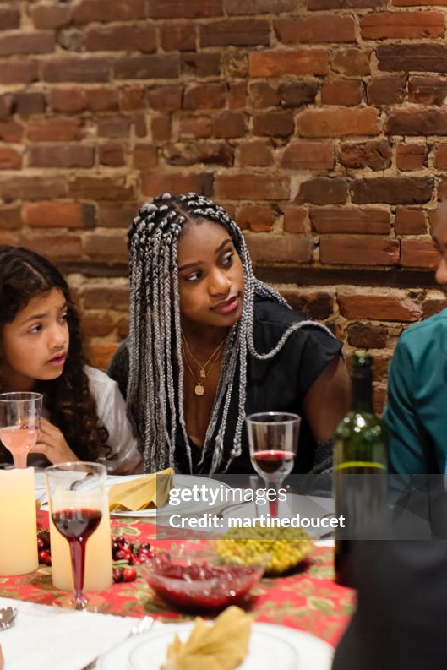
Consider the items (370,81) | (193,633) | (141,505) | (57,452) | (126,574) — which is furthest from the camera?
(370,81)

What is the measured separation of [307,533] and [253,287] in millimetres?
1005

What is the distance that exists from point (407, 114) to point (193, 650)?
6.31 ft

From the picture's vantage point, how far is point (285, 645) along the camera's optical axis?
1.11 meters

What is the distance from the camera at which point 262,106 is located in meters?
2.77

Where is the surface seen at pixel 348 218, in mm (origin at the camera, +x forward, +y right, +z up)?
(2716, 351, 327)

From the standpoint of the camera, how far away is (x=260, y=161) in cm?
279

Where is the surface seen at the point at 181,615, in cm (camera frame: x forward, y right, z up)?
(125, -6, -37)

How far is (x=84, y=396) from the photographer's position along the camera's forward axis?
7.46 ft

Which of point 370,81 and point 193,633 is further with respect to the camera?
point 370,81

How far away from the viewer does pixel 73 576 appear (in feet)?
4.34

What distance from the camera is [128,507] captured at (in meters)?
1.65

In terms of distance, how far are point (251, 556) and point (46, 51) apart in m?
2.16

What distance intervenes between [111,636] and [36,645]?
9 centimetres

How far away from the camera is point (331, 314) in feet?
9.11

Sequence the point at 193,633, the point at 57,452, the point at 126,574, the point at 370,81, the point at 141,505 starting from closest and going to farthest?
the point at 193,633 < the point at 126,574 < the point at 141,505 < the point at 57,452 < the point at 370,81

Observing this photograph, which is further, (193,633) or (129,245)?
(129,245)

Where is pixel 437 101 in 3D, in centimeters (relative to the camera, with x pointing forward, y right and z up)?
(262, 58, 63)

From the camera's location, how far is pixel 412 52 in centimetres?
262

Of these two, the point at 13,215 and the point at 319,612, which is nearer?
the point at 319,612

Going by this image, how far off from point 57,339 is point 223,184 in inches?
34.8

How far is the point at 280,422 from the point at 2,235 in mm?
1893

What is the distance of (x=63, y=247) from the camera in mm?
3017
